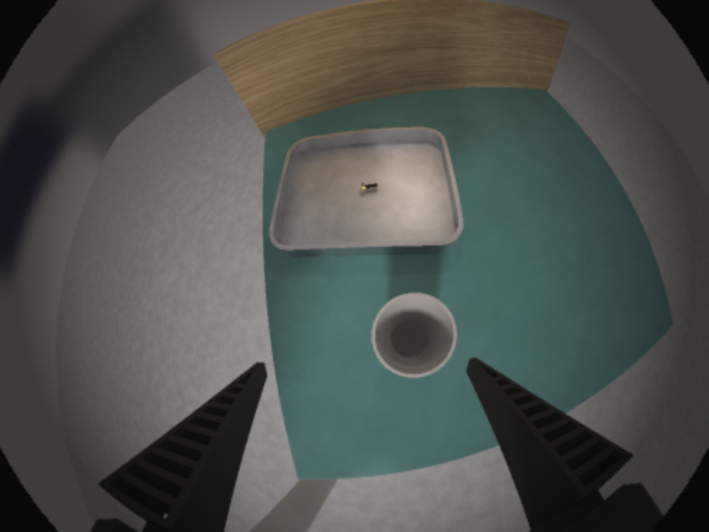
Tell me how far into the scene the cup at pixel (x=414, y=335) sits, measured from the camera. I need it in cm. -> 30.7 centimetres
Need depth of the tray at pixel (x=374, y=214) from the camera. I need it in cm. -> 37.7 centimetres
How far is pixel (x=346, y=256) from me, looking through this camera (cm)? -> 36.5 centimetres
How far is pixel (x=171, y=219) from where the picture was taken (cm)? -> 143.3 centimetres
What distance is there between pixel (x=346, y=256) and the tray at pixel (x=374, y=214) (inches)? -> 3.2 inches
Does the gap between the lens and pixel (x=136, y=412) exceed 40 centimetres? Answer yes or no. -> Yes
